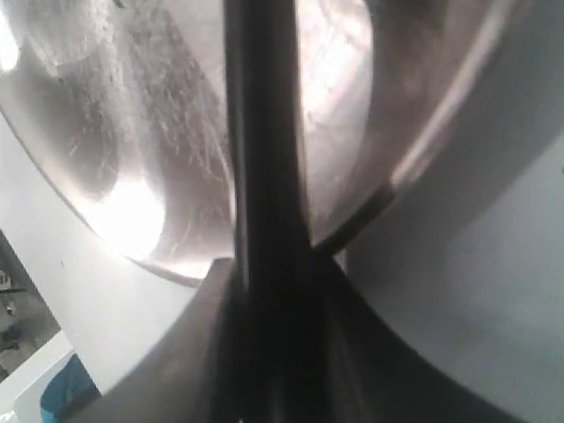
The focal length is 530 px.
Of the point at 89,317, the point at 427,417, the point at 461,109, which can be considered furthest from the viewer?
the point at 89,317

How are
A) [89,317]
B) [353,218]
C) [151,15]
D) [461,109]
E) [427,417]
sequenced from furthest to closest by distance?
[89,317] → [151,15] → [353,218] → [461,109] → [427,417]

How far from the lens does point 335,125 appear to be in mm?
107

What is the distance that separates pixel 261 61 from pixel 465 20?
0.119ft

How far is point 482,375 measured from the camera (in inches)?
4.13

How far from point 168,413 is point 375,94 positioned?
6.5 centimetres

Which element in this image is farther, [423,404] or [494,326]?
[494,326]

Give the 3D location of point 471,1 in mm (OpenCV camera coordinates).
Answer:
(29, -32, 80)

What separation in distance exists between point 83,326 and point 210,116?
0.646ft

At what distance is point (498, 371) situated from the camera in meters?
0.102

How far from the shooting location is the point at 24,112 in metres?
0.209

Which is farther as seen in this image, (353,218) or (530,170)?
(353,218)

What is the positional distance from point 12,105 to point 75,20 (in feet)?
0.194

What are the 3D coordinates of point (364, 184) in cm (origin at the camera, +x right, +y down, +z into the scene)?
(1.7, -0.6, 10.7)

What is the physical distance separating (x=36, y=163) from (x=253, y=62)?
0.479ft

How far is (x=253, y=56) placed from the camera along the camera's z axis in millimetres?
99

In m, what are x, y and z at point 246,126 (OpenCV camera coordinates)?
(-0.007, -0.016, 0.100)

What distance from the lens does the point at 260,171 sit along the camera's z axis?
0.100m

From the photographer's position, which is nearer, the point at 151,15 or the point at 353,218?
the point at 353,218

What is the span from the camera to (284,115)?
100mm

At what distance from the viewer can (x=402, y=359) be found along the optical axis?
0.252ft

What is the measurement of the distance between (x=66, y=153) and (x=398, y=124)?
145 millimetres

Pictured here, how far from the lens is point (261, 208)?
100mm
